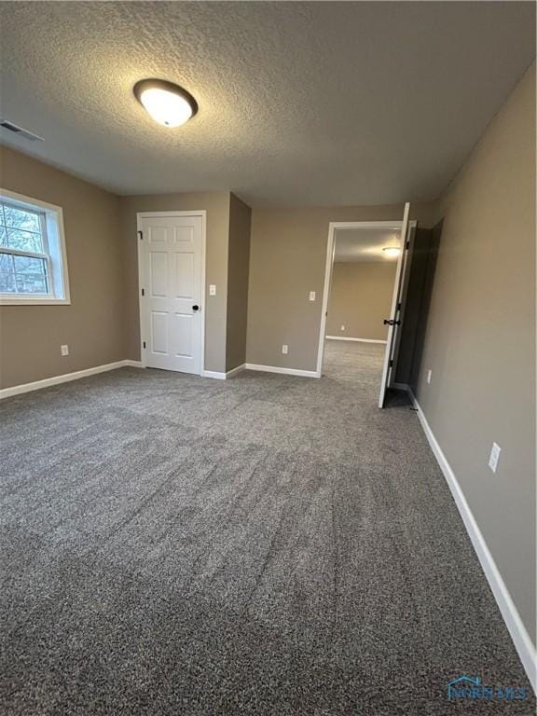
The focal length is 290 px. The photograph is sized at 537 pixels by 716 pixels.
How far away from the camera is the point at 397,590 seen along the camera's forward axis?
1.15m

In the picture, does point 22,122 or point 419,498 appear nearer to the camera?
point 419,498

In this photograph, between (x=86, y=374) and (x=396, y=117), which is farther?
(x=86, y=374)

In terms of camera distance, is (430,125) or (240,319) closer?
(430,125)

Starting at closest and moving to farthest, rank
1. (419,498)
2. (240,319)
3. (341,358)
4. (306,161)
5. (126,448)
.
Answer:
(419,498) < (126,448) < (306,161) < (240,319) < (341,358)

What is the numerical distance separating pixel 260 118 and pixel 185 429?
2.44 metres

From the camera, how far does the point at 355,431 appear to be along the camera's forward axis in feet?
8.43

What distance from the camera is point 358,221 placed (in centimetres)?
376

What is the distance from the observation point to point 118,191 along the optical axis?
374 cm

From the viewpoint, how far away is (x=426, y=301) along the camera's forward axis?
11.1 ft

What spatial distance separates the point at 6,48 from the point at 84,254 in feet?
7.31

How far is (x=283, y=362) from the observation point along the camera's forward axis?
4395 millimetres

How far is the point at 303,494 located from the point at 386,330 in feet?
21.3

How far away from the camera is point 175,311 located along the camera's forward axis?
402 cm

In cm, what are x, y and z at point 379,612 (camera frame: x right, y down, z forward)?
(42, 95, 107)

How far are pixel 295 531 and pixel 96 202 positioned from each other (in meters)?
4.25

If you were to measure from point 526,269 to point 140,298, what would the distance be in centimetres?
418

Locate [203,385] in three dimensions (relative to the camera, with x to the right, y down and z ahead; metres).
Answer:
(-0.83, 0.35, 3.64)

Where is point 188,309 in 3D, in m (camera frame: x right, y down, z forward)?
(-1.10, -0.66, 3.94)

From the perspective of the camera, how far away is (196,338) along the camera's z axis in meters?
3.98

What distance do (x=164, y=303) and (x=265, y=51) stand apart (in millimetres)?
3065

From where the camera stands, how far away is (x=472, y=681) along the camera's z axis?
35.0 inches

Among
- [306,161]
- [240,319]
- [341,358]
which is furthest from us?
[341,358]
